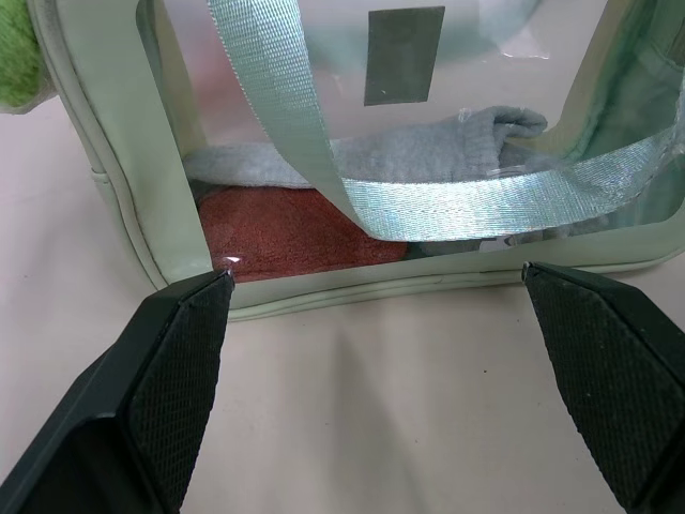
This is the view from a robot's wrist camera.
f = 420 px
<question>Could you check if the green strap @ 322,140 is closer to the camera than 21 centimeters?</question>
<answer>Yes.</answer>
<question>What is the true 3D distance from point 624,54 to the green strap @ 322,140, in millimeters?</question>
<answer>159 millimeters.</answer>
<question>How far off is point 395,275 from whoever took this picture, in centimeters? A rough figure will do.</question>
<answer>19 centimeters.</answer>
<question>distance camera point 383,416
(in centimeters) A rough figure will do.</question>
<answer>15 centimeters.</answer>
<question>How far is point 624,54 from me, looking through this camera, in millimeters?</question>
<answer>188 millimeters.</answer>
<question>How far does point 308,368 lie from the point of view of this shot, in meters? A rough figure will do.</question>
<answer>0.17 meters.</answer>
